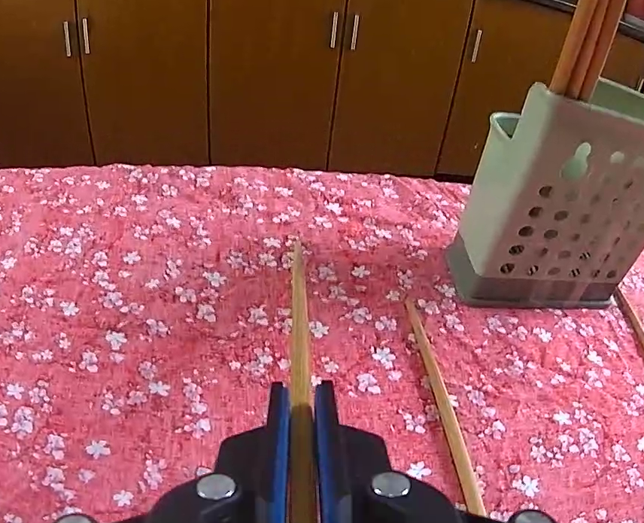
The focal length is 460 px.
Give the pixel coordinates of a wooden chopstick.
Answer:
(298,320)

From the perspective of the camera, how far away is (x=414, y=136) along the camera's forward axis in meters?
1.466

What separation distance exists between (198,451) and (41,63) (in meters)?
1.372

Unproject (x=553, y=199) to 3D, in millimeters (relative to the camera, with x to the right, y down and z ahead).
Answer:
(125, -34, 227)

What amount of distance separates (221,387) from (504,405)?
0.147 m

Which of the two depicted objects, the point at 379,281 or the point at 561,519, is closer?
the point at 561,519

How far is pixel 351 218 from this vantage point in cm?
33.2

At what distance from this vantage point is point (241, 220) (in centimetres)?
31.6

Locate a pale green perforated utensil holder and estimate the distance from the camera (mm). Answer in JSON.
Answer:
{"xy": [575, 214], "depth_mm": 235}

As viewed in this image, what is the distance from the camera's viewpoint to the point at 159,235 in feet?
0.964

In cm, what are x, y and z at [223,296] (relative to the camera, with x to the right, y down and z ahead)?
(-5.6, 2.0, 26.1)

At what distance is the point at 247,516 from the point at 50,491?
0.148 meters

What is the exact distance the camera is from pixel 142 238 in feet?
0.956

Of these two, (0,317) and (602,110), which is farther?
(0,317)

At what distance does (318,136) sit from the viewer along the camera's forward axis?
1.427 meters

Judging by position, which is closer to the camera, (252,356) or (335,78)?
(252,356)

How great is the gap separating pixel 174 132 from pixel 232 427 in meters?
1.307

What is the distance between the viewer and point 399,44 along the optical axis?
1248 mm

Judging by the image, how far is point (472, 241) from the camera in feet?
0.910

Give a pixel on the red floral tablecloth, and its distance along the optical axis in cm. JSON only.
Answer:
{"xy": [41, 365], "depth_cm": 20.6}
